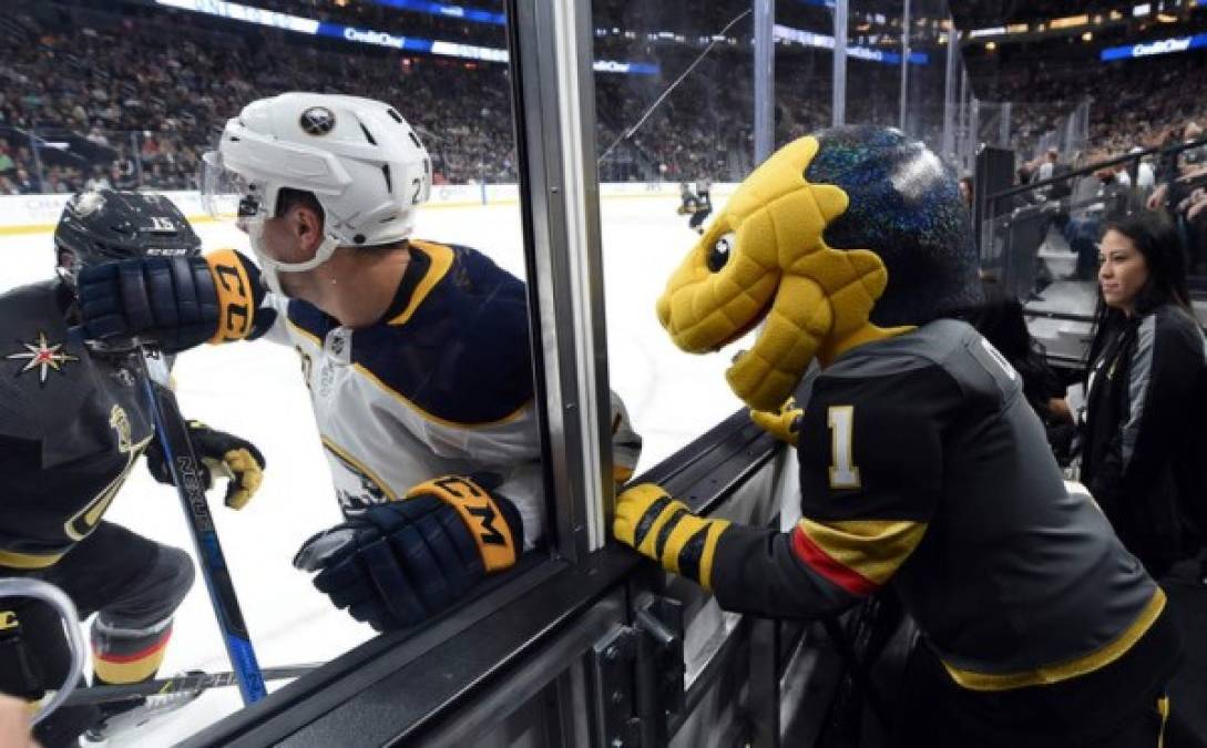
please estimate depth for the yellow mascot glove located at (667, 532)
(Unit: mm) The yellow mascot glove located at (667, 532) lies at roughly 1326 millimetres from the camera.
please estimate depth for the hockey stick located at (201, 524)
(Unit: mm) The hockey stick located at (201, 524) lies at roughly 1465 millimetres from the camera.
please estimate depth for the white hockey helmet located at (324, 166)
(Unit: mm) The white hockey helmet located at (324, 166) lies at roughly 1182 millimetres from the camera.
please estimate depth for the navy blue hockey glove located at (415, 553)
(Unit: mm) The navy blue hockey glove located at (415, 553) lies at roughly 1142 millimetres from the camera.
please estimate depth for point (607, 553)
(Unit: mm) Point (607, 553) lies at roughly 1340 millimetres from the camera.
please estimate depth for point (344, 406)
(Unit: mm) Point (344, 406) lies at roughly 1491 millimetres from the camera.
